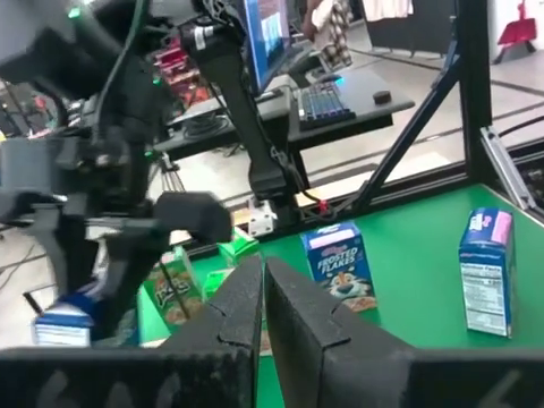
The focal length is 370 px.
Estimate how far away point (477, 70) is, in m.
0.580
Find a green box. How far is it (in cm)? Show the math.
Position in the image: (176, 262)
Edge pixels: (153, 301), (192, 278)
Size in pixels = √((192 − 153)² + (301 − 278)²) = 45 px
True size ≈ 7.3 cm
Distance = focal length × true size / size in pixels = 370 × 7.3 / 45 = 60.0 cm
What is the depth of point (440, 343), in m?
0.418
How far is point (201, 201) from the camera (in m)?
0.234
